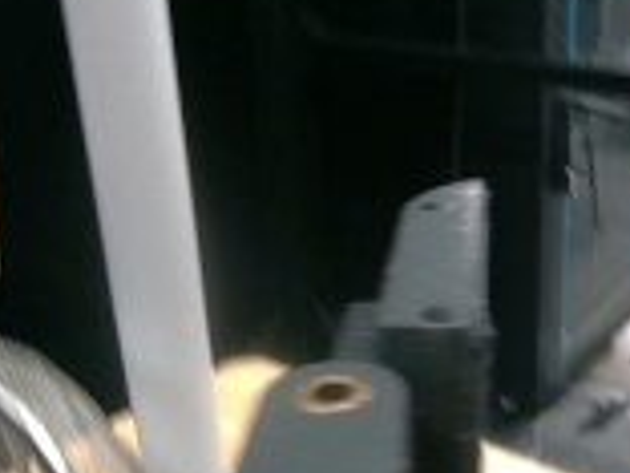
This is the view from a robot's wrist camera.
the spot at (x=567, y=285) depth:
1.79 m
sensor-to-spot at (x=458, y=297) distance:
0.08 m
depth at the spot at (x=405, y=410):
0.07 m
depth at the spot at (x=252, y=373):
0.74 m
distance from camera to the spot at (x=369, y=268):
1.63 m
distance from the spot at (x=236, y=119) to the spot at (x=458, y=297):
1.47 m
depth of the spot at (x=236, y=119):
1.53 m
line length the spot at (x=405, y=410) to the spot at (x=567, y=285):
1.80 m
